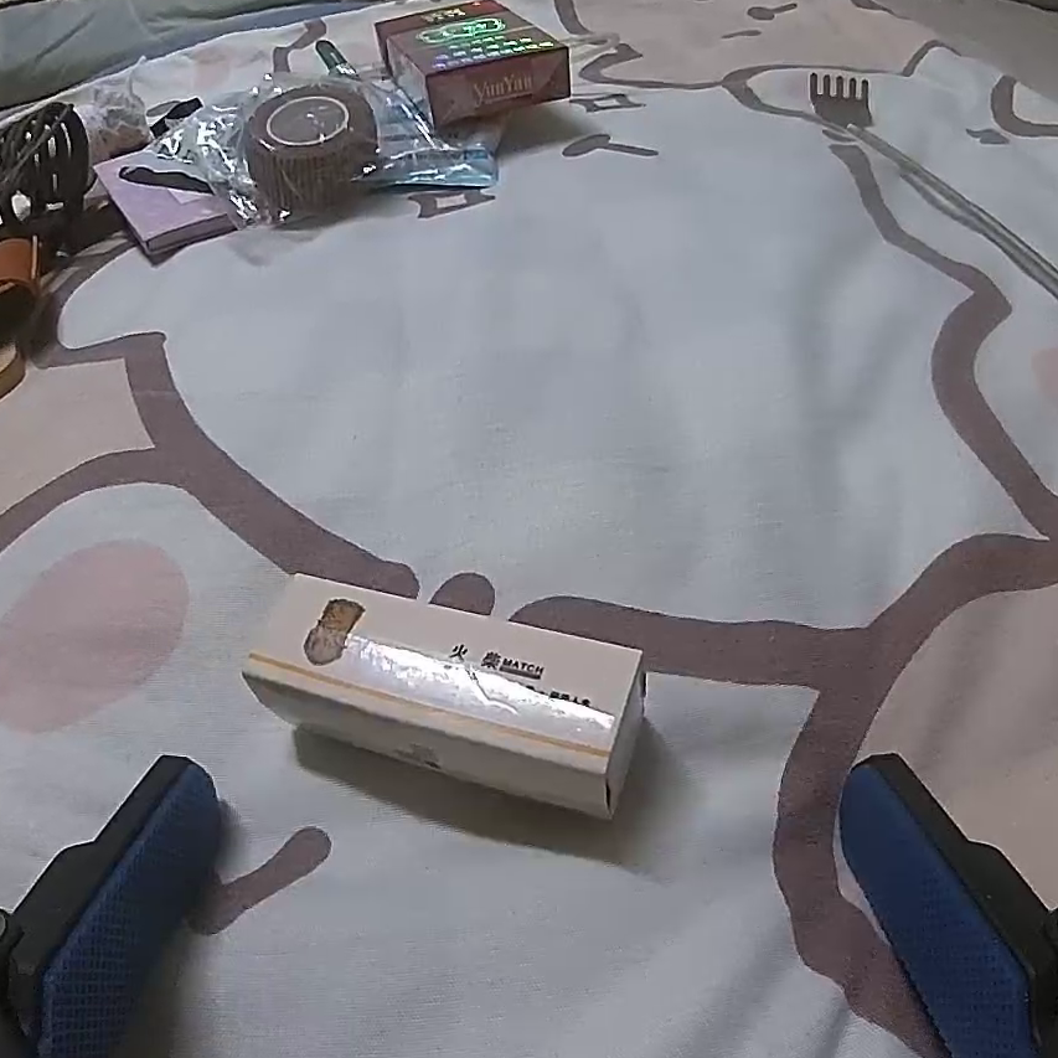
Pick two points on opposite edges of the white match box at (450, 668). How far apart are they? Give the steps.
True size ≈ 2.2 cm
Opposite edges: (424, 765), (465, 613)
Size in the image = √((465 − 424)² + (765 − 613)²) = 157 px
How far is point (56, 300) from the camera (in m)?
0.221
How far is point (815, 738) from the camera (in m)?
0.101
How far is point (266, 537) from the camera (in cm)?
13.8
